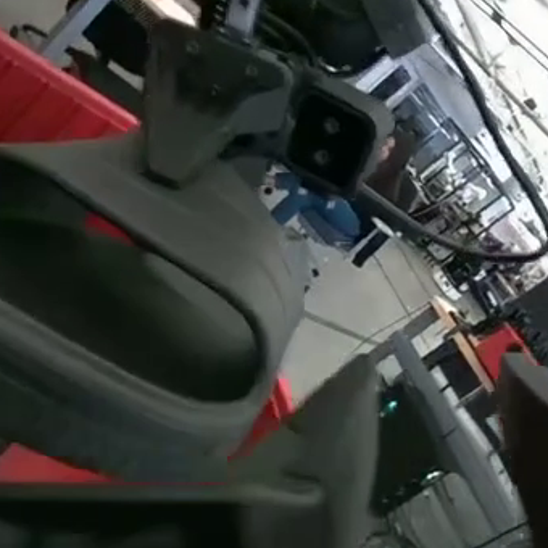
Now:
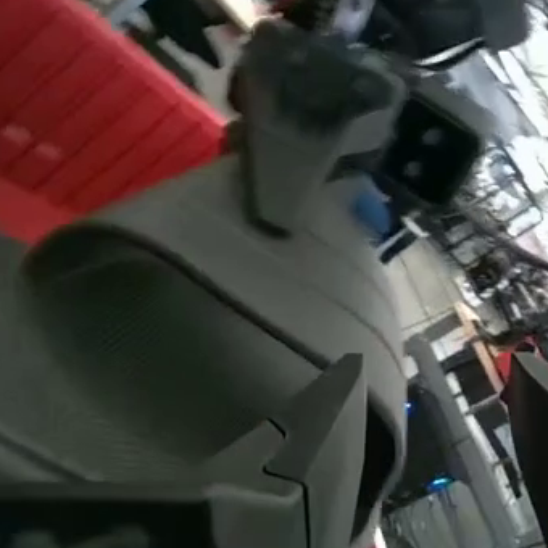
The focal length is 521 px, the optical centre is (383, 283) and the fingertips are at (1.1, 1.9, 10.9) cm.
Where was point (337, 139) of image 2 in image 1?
[230, 116]
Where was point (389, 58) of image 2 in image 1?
[286, 56]
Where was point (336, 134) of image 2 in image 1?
[229, 113]
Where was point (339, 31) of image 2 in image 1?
[233, 29]
